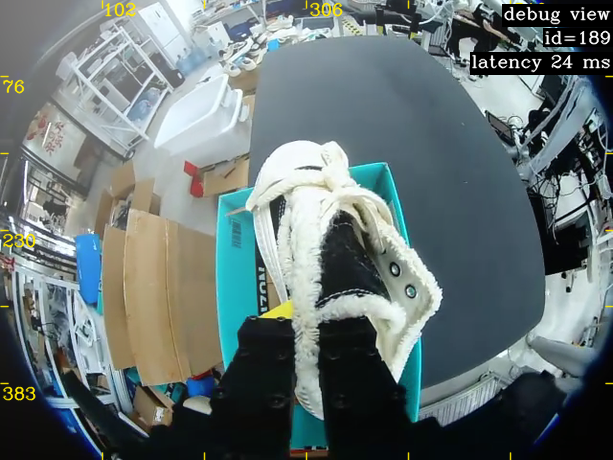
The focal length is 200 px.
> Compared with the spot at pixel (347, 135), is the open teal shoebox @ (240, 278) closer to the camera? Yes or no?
Yes.
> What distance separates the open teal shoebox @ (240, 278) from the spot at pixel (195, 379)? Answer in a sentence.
It comes to 127.0 cm.
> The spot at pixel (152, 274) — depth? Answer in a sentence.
It's roughly 39.8 cm from the lens.
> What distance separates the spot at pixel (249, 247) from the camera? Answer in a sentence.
That's 29.6 cm.
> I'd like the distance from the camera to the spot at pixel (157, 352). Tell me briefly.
About 32.6 cm from the camera.
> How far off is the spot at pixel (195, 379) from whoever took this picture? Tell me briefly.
Maybe 86.2 cm.
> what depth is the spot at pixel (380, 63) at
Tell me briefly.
Close to 48.8 cm.
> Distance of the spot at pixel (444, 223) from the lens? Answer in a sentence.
The depth is 32.4 cm.
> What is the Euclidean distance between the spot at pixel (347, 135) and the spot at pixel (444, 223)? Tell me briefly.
Around 28.3 cm.
